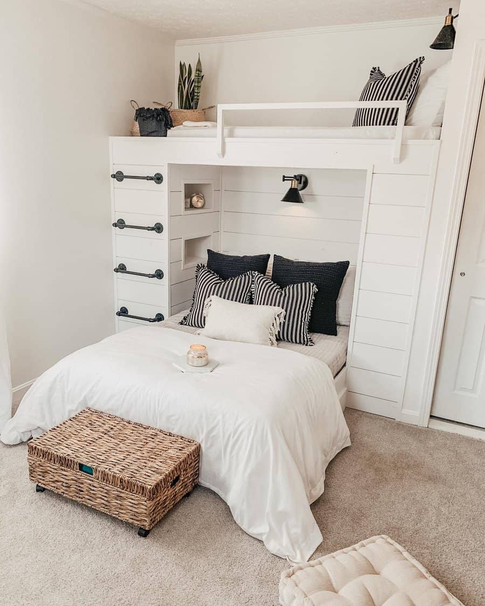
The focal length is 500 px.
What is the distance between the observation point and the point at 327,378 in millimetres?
2566

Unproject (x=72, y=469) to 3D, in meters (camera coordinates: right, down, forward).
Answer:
(-0.70, 0.69, 2.06)

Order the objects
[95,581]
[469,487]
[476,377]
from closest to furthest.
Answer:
1. [95,581]
2. [469,487]
3. [476,377]

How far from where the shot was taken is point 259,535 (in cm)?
199

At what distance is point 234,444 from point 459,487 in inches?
46.5

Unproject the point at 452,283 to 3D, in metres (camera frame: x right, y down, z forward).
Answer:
(1.21, -0.11, 2.85)

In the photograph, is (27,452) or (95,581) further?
(27,452)

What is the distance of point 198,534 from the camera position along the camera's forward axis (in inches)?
80.0

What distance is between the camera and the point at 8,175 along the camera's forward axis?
9.10 ft

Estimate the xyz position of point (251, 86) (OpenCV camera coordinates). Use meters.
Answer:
(0.07, -1.59, 3.66)

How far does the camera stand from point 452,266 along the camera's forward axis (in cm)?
277

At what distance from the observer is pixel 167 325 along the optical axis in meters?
3.19

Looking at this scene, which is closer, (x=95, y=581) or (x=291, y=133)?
(x=95, y=581)

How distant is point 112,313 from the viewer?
3.72 metres

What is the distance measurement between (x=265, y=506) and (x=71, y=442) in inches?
34.4

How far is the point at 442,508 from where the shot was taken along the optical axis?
2.25m

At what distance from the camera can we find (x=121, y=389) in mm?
2338

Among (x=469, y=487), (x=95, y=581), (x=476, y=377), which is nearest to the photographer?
(x=95, y=581)

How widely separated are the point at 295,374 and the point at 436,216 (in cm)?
118

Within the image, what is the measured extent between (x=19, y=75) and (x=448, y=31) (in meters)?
2.28

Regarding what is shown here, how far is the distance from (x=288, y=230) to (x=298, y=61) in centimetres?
118

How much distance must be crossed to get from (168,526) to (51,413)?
2.87 feet

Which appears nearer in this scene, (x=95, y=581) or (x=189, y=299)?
(x=95, y=581)
